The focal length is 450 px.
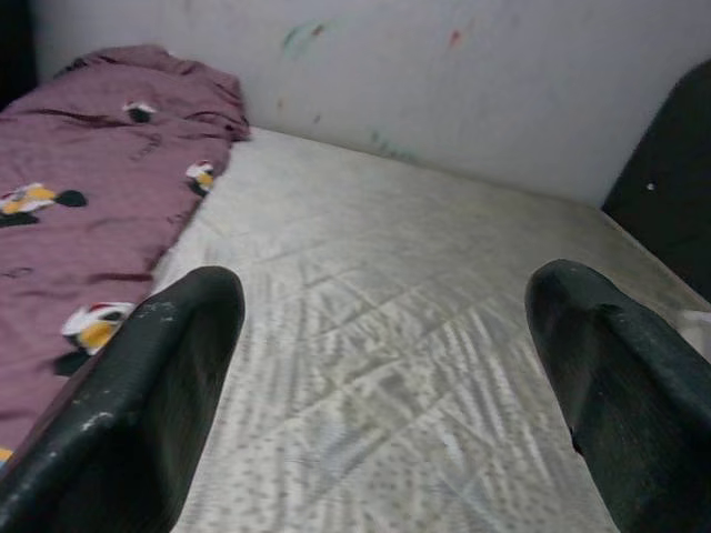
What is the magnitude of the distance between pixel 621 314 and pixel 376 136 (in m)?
1.362

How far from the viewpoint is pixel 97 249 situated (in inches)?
25.79

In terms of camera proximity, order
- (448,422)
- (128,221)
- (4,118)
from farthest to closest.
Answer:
(4,118)
(128,221)
(448,422)

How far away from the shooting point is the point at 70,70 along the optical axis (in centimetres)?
109.4

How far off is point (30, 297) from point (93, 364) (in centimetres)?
60.6

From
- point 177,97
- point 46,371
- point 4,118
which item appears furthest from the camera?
point 177,97

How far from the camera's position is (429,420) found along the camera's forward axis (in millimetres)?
586

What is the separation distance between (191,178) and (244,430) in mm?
579

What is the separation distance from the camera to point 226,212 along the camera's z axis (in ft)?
2.861

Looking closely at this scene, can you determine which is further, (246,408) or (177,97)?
(177,97)

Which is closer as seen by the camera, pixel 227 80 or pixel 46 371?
pixel 46 371

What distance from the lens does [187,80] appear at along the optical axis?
1153mm

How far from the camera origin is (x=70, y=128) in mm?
914

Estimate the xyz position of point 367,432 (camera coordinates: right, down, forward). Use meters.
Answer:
(0.010, 0.199, 0.545)

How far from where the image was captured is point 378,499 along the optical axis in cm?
47.9

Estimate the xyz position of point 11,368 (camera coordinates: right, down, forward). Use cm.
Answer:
(-35.9, 10.3, 46.5)

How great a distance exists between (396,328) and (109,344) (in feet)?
2.194

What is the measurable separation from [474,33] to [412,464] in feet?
3.780

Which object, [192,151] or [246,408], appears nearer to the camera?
[246,408]

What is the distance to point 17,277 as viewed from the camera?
0.571 metres

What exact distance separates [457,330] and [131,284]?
1.657ft

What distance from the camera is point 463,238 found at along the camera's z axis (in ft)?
3.486

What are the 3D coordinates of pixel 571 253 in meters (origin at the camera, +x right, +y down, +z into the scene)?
(0.547, -0.037, 1.160)
